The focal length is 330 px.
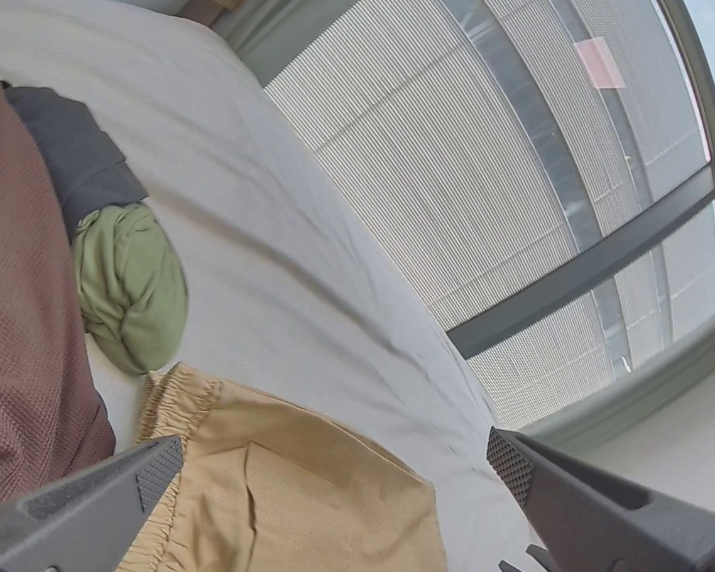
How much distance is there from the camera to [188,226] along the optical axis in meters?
0.323

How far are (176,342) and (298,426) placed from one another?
4.55 inches

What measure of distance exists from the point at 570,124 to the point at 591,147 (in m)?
0.143

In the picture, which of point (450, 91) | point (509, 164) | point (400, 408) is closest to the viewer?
point (400, 408)

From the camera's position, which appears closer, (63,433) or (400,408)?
(63,433)

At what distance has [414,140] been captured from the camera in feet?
3.660

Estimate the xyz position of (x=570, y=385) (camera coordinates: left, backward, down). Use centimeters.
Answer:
(-118.3, -159.7, 55.1)

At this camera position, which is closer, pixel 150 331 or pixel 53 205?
pixel 53 205

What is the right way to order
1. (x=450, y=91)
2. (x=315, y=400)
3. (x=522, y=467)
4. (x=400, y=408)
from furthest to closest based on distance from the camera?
(x=450, y=91)
(x=400, y=408)
(x=315, y=400)
(x=522, y=467)

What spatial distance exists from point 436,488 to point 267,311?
429mm

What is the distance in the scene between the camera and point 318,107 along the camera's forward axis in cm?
105.3

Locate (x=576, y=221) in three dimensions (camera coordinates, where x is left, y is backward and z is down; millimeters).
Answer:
(-955, -1261, -270)

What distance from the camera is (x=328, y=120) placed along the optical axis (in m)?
1.078

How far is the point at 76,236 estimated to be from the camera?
0.563ft

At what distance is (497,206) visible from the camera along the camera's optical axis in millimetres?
1237

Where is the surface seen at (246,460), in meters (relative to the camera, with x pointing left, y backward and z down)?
(0.077, -0.208, 0.126)

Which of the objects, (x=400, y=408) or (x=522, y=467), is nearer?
(x=522, y=467)

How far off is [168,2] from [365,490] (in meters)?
1.122

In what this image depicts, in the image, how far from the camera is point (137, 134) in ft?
1.005

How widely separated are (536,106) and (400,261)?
2.670ft

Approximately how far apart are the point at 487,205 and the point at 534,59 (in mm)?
582

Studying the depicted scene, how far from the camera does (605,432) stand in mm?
1533

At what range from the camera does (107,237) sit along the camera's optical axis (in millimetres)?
187
